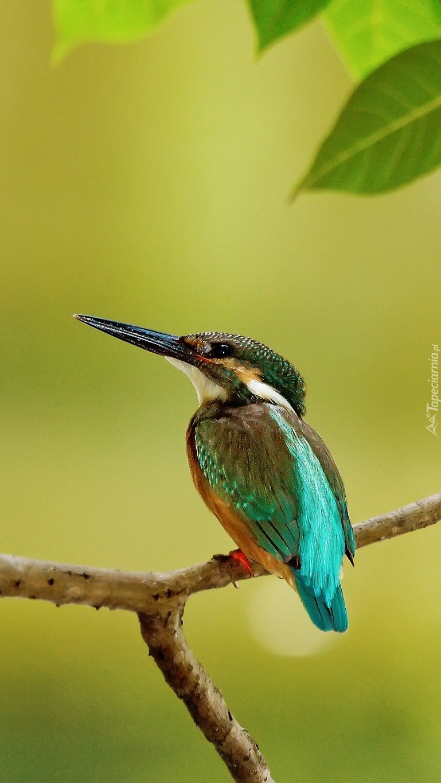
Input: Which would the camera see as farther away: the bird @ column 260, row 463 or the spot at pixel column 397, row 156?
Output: bird @ column 260, row 463
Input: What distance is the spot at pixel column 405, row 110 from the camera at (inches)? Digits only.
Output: 10.4
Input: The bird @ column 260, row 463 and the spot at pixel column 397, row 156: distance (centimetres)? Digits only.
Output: 12.1
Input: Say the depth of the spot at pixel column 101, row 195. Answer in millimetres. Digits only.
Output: 410
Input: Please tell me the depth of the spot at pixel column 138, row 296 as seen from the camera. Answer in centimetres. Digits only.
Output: 40.8
